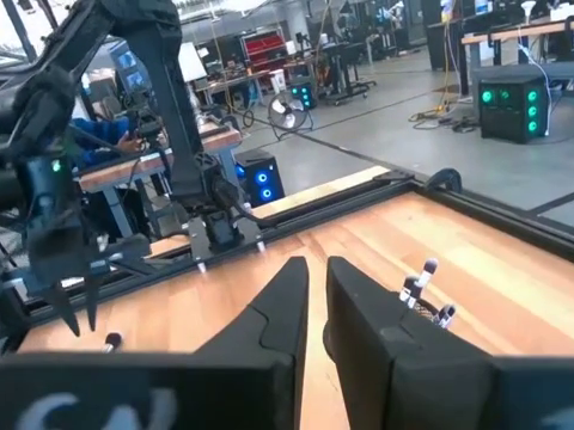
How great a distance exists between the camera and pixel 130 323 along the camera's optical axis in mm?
599

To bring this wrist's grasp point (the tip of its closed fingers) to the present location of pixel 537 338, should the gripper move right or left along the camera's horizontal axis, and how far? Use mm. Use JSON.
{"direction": "right", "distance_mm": 235}

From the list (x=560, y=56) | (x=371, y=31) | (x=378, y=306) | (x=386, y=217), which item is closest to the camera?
(x=378, y=306)

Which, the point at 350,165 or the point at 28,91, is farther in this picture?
the point at 350,165

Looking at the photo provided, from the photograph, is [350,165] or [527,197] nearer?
[527,197]

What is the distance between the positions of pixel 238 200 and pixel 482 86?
3520mm

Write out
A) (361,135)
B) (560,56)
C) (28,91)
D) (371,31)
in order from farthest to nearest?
(371,31)
(361,135)
(560,56)
(28,91)

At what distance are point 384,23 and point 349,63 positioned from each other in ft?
2.240

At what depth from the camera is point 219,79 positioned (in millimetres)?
4854

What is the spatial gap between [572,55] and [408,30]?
257.7 centimetres

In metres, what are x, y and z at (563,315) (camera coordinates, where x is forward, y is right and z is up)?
(0.395, 0.282, -0.103)

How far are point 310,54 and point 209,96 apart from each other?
1.443m

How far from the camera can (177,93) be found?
580 mm

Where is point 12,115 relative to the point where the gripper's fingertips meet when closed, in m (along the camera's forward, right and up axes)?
(0.262, -0.279, 0.116)

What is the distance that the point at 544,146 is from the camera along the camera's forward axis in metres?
3.235

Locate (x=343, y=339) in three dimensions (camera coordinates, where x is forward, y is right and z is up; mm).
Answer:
(86, 13, -28)

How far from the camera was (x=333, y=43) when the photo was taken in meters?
5.100

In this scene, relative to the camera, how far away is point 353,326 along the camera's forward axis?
79 millimetres

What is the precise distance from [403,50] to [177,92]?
546.3 cm

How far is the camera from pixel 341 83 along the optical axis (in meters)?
5.325

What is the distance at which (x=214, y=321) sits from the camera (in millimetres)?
544

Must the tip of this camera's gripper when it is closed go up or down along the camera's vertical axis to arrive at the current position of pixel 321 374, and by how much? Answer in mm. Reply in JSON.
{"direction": "down", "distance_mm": 150}

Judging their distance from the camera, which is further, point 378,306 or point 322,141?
point 322,141

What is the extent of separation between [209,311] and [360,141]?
4.197m

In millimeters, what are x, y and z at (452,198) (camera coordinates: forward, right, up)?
(667, 284, 28)

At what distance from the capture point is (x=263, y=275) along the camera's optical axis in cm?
62.9

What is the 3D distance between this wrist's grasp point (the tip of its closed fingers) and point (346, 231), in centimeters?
59.5
